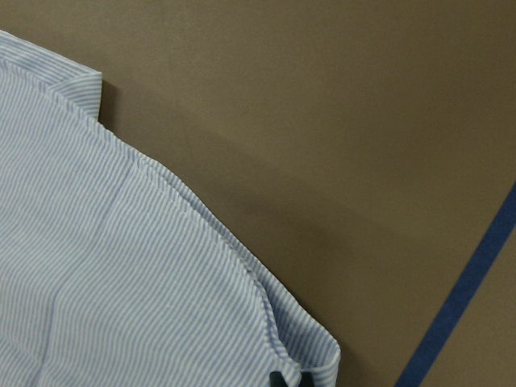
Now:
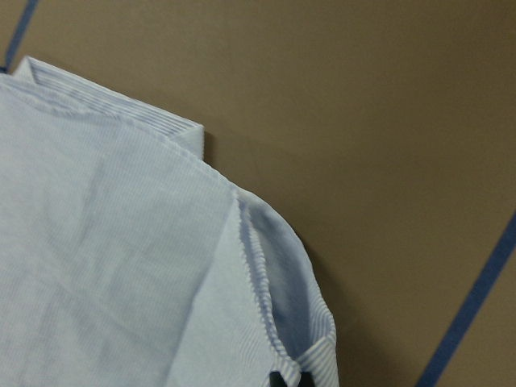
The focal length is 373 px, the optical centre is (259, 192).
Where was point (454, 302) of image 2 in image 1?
[426, 314]
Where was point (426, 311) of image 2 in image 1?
[390, 325]
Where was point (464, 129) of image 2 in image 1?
[443, 94]
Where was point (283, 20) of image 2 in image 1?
out of view
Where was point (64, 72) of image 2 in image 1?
out of view
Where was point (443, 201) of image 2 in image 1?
[415, 183]
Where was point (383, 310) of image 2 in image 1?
[337, 323]
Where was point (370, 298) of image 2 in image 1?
[321, 307]
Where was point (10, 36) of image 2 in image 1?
out of view
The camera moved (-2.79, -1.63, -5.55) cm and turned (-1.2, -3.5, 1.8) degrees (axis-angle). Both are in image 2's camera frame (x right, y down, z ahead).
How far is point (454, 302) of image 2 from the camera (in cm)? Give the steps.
In image 1: (426, 314)
Lens distortion: small
With the camera's turn undone = (426, 314) rotated by (1.2, 3.5, -1.8) degrees = (457, 303)
Disparity in x = 457 - 454 = 3 px, too small to triangulate
Depth by eye ≈ 23.2 cm
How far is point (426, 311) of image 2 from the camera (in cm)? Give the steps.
In image 1: (390, 325)
Lens distortion: small
With the camera's turn undone = (390, 325) rotated by (1.2, 3.5, -1.8) degrees = (419, 315)
Disparity in x = 419 - 426 = -7 px, too small to triangulate
Depth by eye ≈ 23.6 cm
